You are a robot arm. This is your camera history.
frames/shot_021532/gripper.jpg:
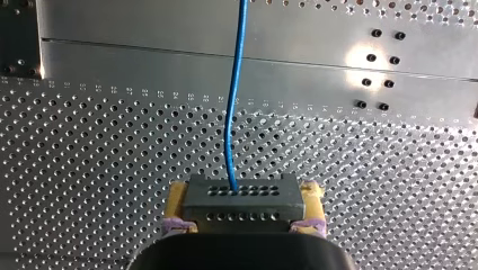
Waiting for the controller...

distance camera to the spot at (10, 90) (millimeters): 445
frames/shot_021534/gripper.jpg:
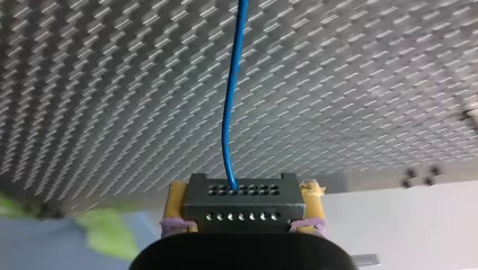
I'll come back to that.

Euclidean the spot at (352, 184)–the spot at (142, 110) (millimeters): 272
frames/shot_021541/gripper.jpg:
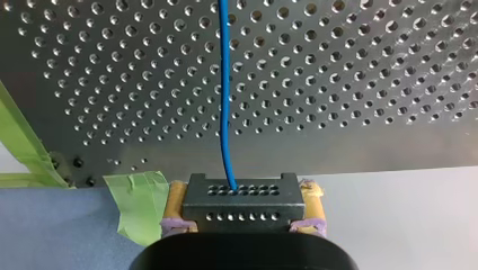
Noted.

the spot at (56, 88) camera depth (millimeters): 310
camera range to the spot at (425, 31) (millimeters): 257
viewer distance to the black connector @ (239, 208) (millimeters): 103
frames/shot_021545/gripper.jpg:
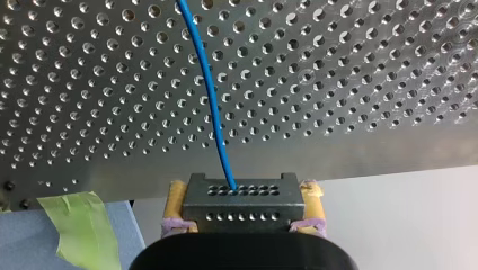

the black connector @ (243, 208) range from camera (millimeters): 106
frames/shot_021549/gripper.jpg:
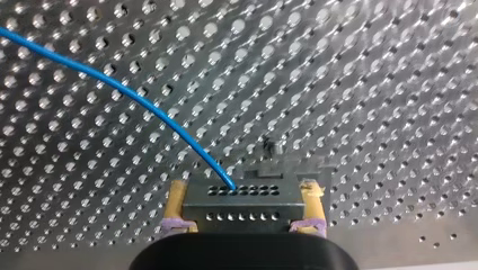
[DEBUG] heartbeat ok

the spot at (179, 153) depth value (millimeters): 306
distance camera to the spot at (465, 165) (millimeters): 312
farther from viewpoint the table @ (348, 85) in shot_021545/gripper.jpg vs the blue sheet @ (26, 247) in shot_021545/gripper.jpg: blue sheet
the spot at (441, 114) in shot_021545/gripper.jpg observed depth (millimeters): 310
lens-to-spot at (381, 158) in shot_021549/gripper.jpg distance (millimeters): 307
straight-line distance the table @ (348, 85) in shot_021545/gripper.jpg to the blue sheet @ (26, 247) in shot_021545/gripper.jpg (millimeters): 454
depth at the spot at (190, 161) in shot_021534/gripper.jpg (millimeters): 365
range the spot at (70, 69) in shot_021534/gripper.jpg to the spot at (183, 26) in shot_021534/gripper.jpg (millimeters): 97
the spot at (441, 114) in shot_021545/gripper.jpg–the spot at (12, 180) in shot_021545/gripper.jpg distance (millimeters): 433
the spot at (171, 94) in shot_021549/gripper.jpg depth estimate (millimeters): 280
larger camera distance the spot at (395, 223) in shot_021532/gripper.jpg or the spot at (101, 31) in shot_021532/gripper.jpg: spot at (395, 223) in shot_021532/gripper.jpg
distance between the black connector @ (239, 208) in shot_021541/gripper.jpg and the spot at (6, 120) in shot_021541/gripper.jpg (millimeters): 331
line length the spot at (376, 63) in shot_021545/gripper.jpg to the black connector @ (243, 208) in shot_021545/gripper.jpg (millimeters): 221
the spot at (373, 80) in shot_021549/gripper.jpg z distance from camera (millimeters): 274
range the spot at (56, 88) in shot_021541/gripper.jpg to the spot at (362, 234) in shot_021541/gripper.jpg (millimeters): 396
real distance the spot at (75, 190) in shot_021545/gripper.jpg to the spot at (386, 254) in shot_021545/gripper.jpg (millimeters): 410
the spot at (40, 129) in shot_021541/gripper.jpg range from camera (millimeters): 344
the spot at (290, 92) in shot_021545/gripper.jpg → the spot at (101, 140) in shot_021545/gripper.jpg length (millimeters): 187
